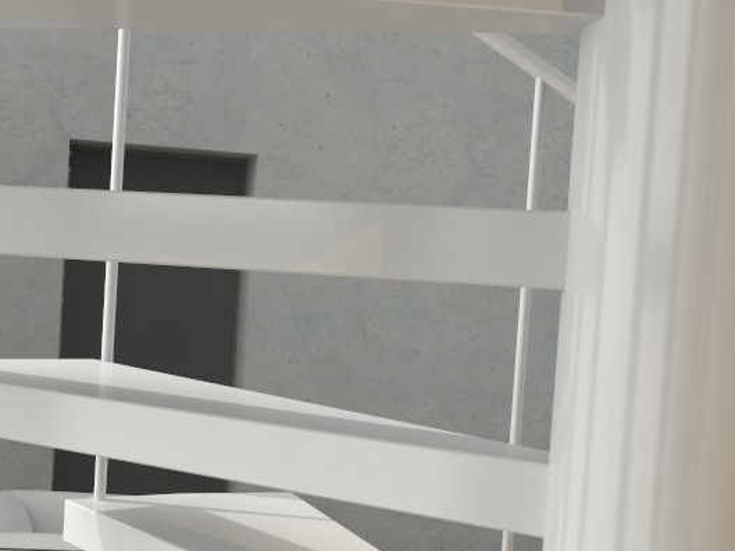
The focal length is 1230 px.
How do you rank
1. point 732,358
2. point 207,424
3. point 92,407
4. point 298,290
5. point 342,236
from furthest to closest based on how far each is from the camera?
point 298,290
point 92,407
point 207,424
point 342,236
point 732,358

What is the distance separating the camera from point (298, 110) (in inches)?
238

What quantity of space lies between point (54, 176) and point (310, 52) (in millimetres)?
1372

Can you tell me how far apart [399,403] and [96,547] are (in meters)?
4.60

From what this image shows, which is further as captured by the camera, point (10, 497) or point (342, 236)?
point (10, 497)

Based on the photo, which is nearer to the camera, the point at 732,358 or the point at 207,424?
the point at 732,358

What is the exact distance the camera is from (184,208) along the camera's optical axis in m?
1.02

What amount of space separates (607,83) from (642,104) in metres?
0.04

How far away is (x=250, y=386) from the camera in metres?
6.00

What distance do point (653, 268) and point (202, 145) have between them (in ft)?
17.0

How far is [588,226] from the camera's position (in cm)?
92

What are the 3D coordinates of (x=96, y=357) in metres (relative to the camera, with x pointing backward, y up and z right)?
(-6.15, -0.41, -1.37)

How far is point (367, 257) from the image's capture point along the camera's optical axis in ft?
3.23

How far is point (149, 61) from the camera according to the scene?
19.2 ft

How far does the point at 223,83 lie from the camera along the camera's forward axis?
5.94m

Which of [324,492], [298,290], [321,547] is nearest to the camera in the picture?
[324,492]

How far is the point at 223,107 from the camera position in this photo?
594 cm

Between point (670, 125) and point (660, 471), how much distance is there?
0.24 m

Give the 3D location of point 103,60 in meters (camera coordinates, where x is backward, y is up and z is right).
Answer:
(-5.80, 1.01, -1.24)

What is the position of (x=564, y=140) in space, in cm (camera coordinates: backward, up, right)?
(-639, 68, 100)

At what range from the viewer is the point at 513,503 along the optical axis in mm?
1000

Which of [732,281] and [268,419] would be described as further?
[268,419]

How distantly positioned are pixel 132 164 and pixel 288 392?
1.39 m
